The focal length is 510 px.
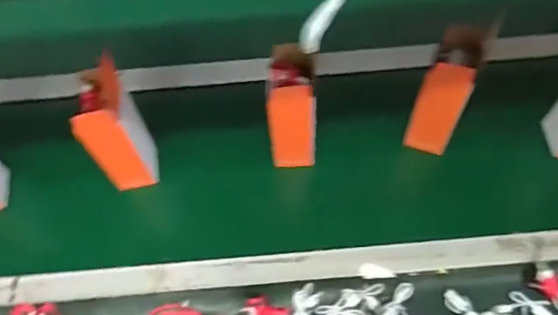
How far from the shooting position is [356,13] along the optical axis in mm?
1401

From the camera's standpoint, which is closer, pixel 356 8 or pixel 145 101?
pixel 145 101

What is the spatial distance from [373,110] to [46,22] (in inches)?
26.13

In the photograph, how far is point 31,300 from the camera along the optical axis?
68.9 cm

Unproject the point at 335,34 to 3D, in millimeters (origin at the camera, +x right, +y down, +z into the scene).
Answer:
(161, -347, 1430)

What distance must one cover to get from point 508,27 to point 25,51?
3.641 feet

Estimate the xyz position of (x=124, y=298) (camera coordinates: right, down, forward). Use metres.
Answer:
(-0.215, 0.196, 0.708)

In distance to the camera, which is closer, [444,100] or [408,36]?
[444,100]

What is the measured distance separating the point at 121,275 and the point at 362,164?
418 mm

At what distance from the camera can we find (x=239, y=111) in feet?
2.936

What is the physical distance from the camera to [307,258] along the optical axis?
676 mm

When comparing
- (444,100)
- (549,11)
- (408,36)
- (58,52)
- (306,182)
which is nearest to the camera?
(444,100)

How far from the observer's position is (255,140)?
2.946 ft

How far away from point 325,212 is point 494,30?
28.18 inches

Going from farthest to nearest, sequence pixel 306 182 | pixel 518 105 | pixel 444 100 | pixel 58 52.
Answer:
pixel 58 52, pixel 306 182, pixel 518 105, pixel 444 100

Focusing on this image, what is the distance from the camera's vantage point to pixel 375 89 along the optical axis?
32.52 inches

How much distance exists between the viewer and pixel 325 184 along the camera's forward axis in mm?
872

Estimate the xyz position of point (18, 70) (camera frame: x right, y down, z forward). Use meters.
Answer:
(-0.558, -0.187, 1.088)

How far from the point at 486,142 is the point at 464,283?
25.9 centimetres

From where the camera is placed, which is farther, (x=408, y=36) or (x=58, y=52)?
(x=408, y=36)

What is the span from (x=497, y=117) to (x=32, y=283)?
74.0 cm

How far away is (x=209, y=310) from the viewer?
664 millimetres

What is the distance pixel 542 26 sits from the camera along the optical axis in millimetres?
1255
